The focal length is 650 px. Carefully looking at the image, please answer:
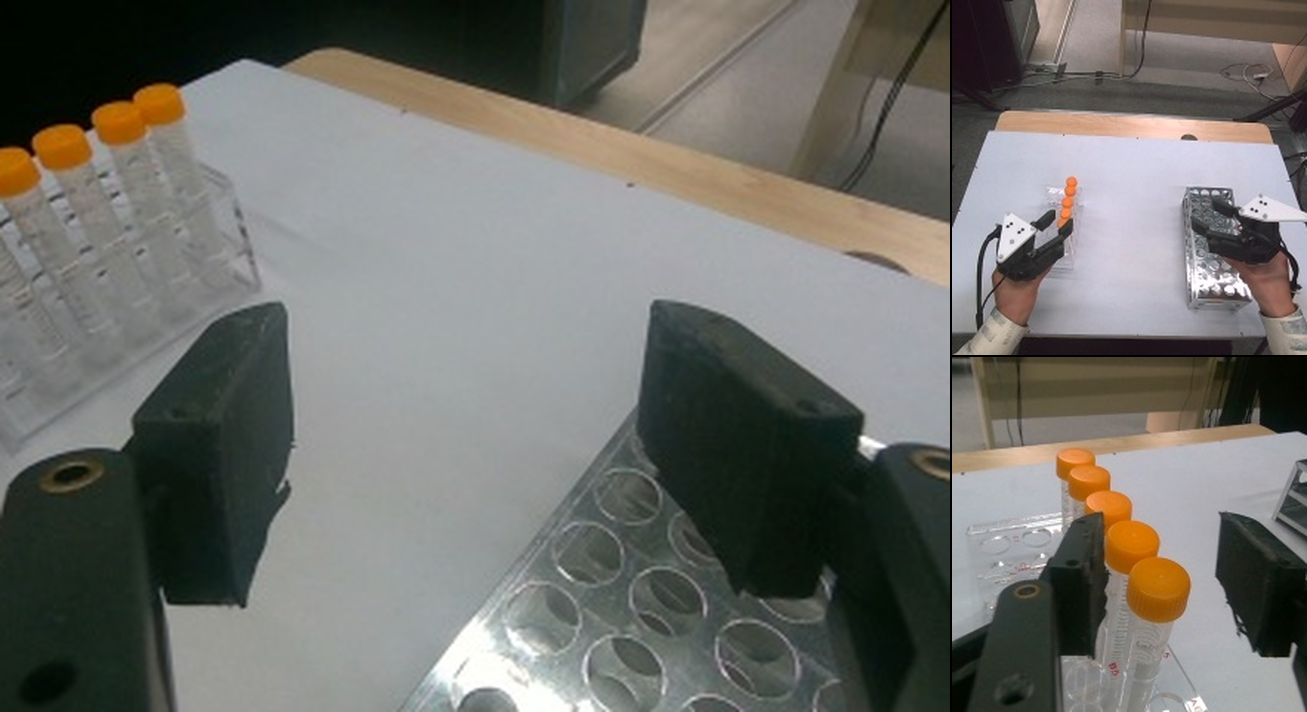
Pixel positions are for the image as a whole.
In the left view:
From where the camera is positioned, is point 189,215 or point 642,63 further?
point 642,63

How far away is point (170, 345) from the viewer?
13.18 inches

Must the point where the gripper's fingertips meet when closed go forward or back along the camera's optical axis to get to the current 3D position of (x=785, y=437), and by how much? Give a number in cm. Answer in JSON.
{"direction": "back", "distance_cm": 3.7}

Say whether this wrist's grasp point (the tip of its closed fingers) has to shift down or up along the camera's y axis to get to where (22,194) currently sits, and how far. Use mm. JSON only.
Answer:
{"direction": "up", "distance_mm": 73}

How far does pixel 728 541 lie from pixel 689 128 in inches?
79.98

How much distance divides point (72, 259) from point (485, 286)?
0.693 ft

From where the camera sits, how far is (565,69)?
1688 mm

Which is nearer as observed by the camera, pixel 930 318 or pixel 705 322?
pixel 705 322

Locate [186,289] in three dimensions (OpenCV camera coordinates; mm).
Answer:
(-154, -36, 332)

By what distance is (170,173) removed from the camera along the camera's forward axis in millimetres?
305

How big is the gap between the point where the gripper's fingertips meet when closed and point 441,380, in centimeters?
21.2

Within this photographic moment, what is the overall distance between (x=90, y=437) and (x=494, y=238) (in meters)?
0.25

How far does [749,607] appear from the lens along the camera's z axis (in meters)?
0.17

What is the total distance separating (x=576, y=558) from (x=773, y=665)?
52 millimetres

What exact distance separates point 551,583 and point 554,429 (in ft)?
0.43

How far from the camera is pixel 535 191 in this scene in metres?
0.44

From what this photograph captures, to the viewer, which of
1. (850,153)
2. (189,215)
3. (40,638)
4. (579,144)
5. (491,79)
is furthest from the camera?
(850,153)

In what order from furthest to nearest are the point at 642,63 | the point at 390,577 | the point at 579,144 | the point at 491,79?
the point at 642,63, the point at 491,79, the point at 579,144, the point at 390,577

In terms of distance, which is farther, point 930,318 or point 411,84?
point 411,84

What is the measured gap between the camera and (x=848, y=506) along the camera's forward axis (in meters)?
0.07

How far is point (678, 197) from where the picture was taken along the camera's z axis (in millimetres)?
473

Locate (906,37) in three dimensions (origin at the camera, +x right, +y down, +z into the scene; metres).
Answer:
(0.796, -0.592, 1.258)

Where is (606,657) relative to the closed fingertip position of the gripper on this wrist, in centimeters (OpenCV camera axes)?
(3.3, 6.9, 5.1)

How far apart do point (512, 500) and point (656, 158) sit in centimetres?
33.7

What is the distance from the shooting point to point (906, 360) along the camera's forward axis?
33.6cm

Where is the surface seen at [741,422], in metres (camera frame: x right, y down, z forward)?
(0.033, 0.008, 0.082)

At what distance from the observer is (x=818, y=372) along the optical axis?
12.97 inches
